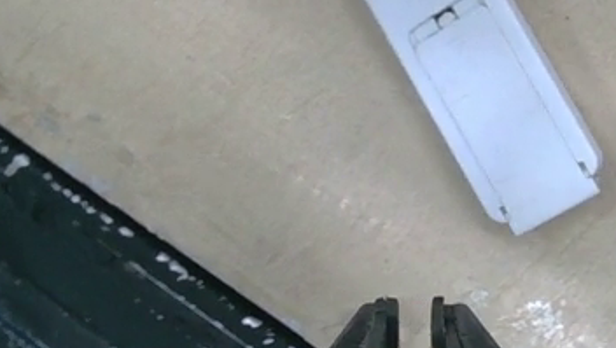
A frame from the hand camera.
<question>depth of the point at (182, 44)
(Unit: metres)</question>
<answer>0.271 m</answer>
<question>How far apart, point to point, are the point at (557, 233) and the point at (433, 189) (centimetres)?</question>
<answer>4.1 cm</answer>
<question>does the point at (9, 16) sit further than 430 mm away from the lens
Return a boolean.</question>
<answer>false</answer>
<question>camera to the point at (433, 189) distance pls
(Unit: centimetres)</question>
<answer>23.8 cm</answer>
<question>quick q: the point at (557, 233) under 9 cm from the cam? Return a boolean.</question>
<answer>false</answer>
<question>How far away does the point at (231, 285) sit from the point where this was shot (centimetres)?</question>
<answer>27.3 cm</answer>
